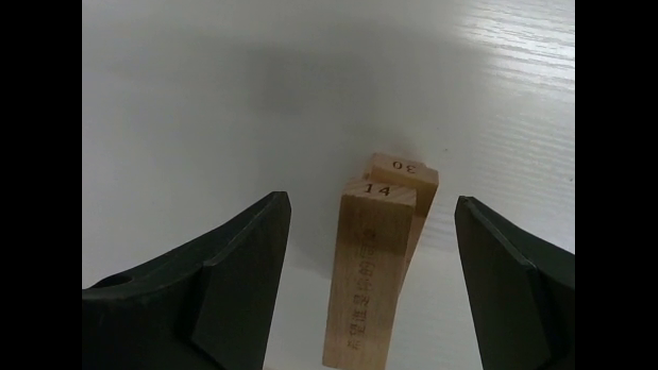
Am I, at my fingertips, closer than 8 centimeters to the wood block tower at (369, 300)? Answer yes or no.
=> yes
